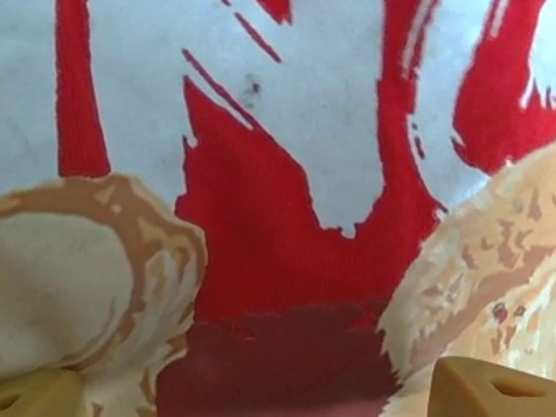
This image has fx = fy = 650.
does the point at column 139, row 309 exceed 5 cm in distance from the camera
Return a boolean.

True

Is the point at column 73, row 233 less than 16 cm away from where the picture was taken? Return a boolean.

True

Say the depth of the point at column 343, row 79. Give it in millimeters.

90

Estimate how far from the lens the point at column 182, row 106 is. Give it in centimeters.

8.0

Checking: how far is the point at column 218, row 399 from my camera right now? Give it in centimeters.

10.2

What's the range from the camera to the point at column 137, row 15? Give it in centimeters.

7.3

